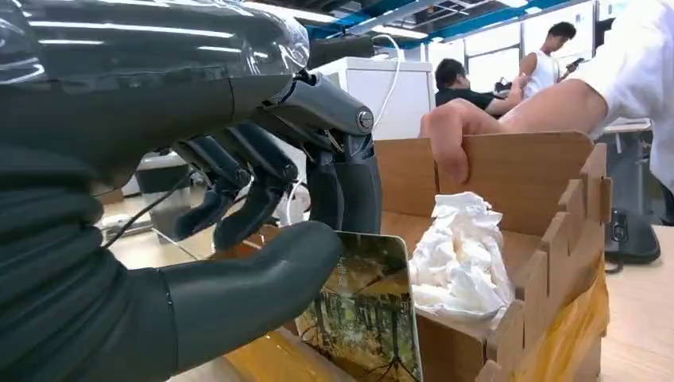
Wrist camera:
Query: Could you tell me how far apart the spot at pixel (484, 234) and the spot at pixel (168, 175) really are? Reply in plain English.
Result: The Euclidean distance from the spot at pixel (484, 234) to the spot at pixel (168, 175) measures 48.2 centimeters.
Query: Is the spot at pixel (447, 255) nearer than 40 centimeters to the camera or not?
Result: yes
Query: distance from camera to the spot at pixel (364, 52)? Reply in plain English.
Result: From the viewpoint of this photo, the spot at pixel (364, 52) is 50.4 centimeters away.
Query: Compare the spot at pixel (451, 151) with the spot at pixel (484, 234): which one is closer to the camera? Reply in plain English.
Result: Comparing the spot at pixel (451, 151) with the spot at pixel (484, 234), the nearer to the camera is the spot at pixel (484, 234).
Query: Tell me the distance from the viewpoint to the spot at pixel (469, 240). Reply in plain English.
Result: By my estimate, the spot at pixel (469, 240) is 15.5 centimeters from the camera.
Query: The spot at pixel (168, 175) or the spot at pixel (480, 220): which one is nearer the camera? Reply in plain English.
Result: The spot at pixel (168, 175) and the spot at pixel (480, 220) differ in depth, and the closer of them is the spot at pixel (480, 220).
